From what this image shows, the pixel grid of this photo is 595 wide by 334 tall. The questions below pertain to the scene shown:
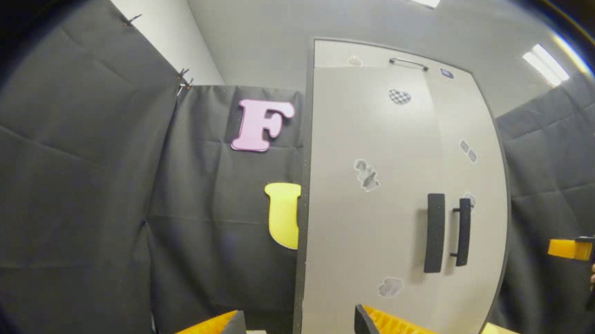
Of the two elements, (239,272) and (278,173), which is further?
(278,173)

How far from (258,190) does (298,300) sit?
0.651 m

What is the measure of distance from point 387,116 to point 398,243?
0.291 metres

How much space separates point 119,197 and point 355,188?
0.761 m

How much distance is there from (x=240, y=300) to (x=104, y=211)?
656 mm

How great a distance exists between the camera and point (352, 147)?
41.2 centimetres

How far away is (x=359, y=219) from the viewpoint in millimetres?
363

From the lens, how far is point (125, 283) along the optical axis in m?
0.487

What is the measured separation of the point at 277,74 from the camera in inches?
97.80

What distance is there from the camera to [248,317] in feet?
2.294

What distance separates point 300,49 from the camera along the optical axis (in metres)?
2.049

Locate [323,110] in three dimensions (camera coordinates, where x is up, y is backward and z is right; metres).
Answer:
(0.134, -0.446, 0.054)

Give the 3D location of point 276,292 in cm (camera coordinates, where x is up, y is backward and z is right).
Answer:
(-57.4, -75.5, -8.4)

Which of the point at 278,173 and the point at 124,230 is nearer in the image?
the point at 124,230

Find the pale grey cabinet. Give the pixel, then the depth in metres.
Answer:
(376,224), 0.357 metres

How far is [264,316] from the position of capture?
712 mm

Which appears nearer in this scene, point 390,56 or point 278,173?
point 390,56

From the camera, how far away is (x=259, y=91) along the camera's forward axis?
1151 mm
